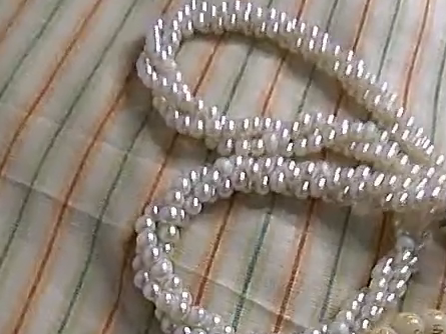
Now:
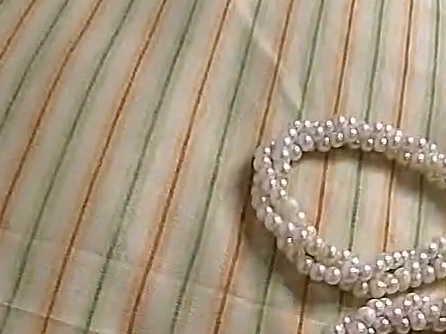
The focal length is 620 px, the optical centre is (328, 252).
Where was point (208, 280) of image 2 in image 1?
[82, 127]
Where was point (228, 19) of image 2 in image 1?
out of view
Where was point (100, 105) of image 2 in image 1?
out of view
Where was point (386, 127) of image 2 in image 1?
[280, 15]
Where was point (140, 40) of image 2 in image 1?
out of view
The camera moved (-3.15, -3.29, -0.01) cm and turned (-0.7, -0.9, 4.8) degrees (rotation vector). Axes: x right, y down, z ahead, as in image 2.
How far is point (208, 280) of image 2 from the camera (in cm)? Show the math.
Same point in image 1: (82, 127)
Lens distortion: too large to triangulate
Depth: about 13.7 cm
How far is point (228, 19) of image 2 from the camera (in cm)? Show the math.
Same point in image 1: out of view, so can't triangulate
Depth: about 16.5 cm
